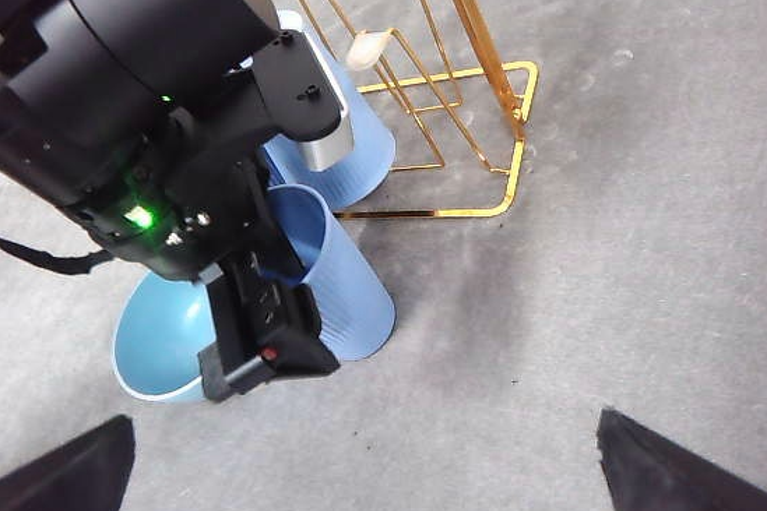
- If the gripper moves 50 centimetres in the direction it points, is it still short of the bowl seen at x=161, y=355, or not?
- no
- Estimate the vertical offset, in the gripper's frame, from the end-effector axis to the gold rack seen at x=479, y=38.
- Just 7.2 centimetres up.
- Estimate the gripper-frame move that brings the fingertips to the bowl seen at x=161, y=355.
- Move the gripper 15.3 centimetres to the left, 14.9 centimetres down and 31.6 centimetres forward.
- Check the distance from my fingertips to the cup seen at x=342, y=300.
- It's 22.9 centimetres.
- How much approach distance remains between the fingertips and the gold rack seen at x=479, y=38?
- Close to 28.2 centimetres.
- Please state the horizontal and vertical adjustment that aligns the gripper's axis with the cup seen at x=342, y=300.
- In the end effector's frame, pointing the fingers straight at the cup seen at x=342, y=300 calls for a shift of 1.3 centimetres to the left and 6.4 centimetres down.
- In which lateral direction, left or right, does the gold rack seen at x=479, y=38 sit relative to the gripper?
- Right, judging by the image.
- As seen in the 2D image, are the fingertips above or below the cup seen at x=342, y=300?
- The fingertips appear below the cup seen at x=342, y=300 in the 2D image.
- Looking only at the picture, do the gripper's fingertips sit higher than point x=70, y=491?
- Yes.
